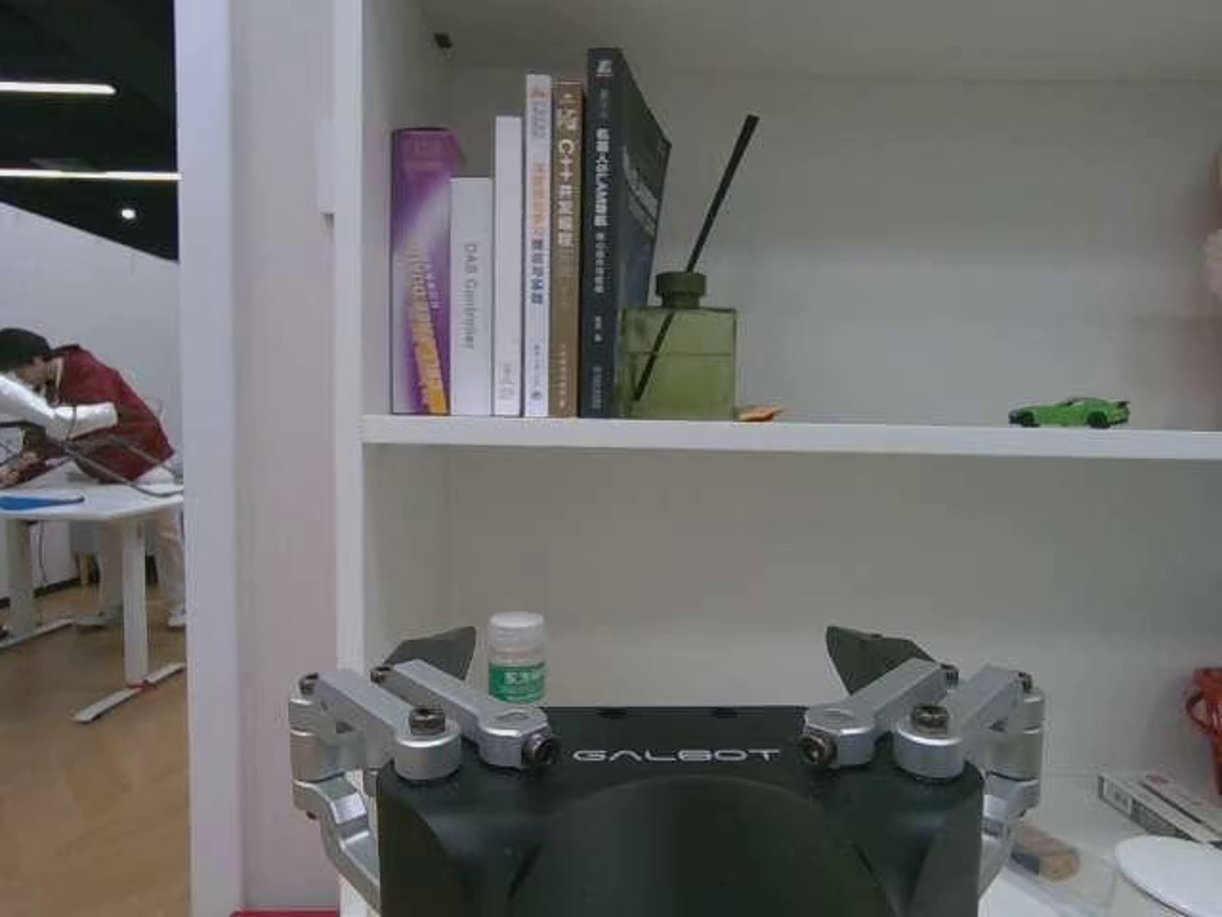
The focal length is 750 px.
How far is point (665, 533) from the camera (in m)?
0.735
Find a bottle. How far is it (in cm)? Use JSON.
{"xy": [516, 631], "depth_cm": 52.4}
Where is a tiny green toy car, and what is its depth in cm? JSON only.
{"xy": [1075, 411], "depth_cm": 58.0}
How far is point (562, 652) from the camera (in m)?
0.744
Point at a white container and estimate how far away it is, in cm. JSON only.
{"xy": [1169, 877], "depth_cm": 57.0}
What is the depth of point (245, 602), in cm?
75.5
